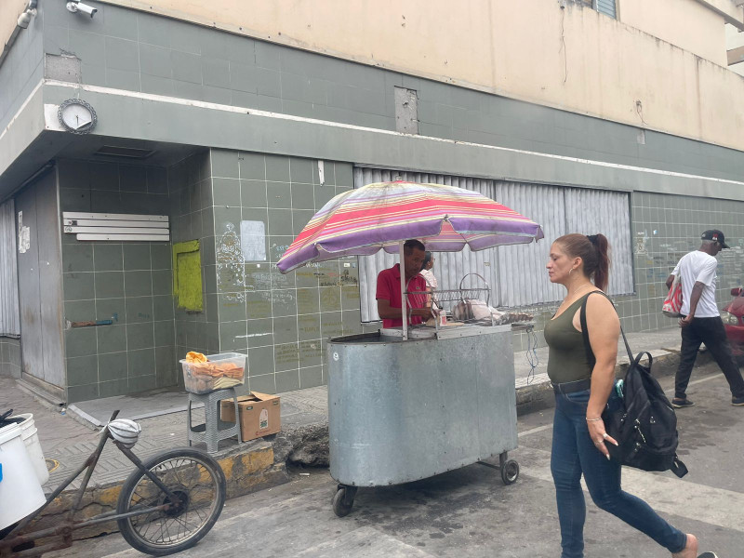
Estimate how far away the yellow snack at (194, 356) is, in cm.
492.2
